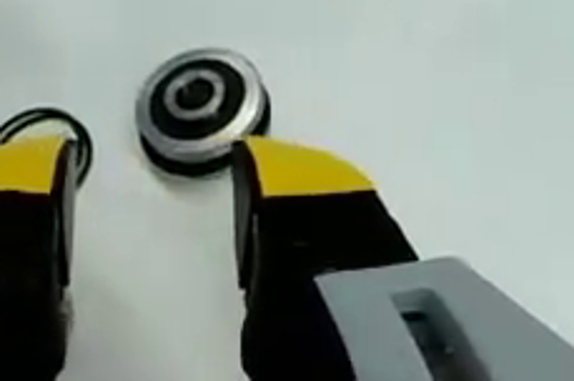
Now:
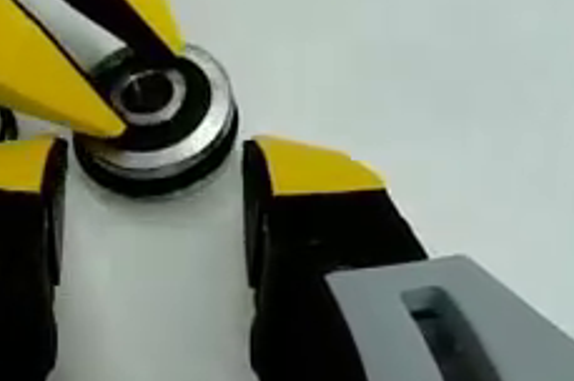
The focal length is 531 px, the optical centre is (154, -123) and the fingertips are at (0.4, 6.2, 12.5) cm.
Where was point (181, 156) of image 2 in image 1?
[224, 140]
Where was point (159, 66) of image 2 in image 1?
[199, 69]
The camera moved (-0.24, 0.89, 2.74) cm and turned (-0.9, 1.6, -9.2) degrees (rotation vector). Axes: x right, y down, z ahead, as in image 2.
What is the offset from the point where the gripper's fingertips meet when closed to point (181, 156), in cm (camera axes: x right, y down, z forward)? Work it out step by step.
In image 1: (224, 140)
Lens distortion: too large to triangulate
Depth by eye ≈ 11.0 cm
Right of the camera ≈ 0.6 cm
Down from the camera ≈ 6.4 cm
Offset = (right, down, depth) - fingertips = (0.6, 6.4, 11.0) - (0.4, 6.2, 12.5) = (0.2, 0.2, -1.5) cm
Would closing now pinch that exact spot? yes
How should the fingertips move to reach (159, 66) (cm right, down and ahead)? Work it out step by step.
In image 1: (199, 69)
Lens distortion: small
Without the rotation = (199, 69) rotated by (0.9, -1.6, 9.2) degrees = (154, 63)
Shift in x = 154 - 159 = -5 px, too small to triangulate
Depth by eye ≈ 13.1 cm
Right of the camera ≈ 0.1 cm
Down from the camera ≈ 4.9 cm
Offset = (right, down, depth) - fingertips = (0.1, 4.9, 13.1) - (0.4, 6.2, 12.5) = (-0.3, -1.3, 0.6) cm
Would closing now pinch that exact spot? maybe
